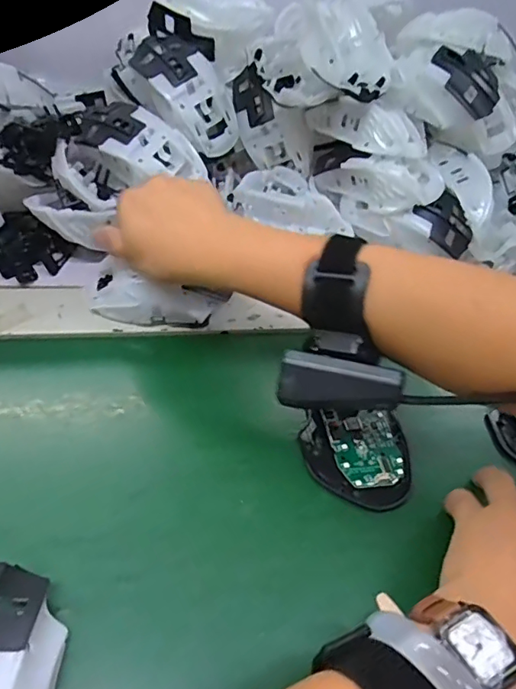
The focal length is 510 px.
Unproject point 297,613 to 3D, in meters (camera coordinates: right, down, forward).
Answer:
(0.021, 0.142, 0.266)

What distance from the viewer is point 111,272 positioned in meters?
0.39

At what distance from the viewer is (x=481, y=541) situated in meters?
0.24

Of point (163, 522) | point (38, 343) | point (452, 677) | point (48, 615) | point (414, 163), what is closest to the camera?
point (452, 677)

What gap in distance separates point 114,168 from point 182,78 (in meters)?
0.10

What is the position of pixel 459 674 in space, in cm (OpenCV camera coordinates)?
(6.9, 11.2, 17.2)

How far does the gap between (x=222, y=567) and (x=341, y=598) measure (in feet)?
0.22

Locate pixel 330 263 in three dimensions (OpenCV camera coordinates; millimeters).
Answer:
(39, -44, 273)

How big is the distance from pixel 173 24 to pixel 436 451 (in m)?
0.43

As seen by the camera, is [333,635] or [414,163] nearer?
[333,635]

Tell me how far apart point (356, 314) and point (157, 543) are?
0.545 feet

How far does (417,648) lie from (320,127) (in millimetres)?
398

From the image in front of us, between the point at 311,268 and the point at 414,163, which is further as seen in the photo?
the point at 414,163

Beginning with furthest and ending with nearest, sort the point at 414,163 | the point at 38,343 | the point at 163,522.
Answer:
the point at 414,163 > the point at 38,343 > the point at 163,522

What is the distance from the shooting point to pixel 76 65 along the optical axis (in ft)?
1.71

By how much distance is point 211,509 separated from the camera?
0.971ft

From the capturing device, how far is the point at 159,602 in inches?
10.22

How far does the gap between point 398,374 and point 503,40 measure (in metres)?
0.35

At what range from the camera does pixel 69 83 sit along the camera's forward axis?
512mm

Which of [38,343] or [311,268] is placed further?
[38,343]

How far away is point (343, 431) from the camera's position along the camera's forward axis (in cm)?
33.6

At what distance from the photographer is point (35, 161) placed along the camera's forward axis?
41.5 cm

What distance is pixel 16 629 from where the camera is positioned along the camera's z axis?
0.722 ft
